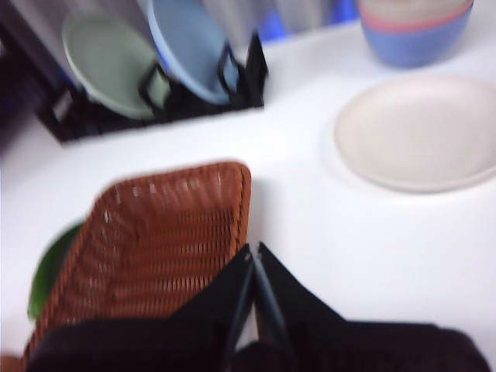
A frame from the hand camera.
Q: fingertip offset to the cucumber in gripper frame? -> Looks like 9 inches left, 6 inches down and 8 inches forward.
Is the white plate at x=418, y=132 right of the gripper or left of it? -> For the white plate, it's right.
In the approach direction, what's the distance between the fingertips and the basket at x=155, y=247? -> The basket is 10 inches ahead.
The basket: left or right of the hand? -> Looks like left.
How far must the end effector move forward until its tips are level with the white plate? -> 12 inches or so.
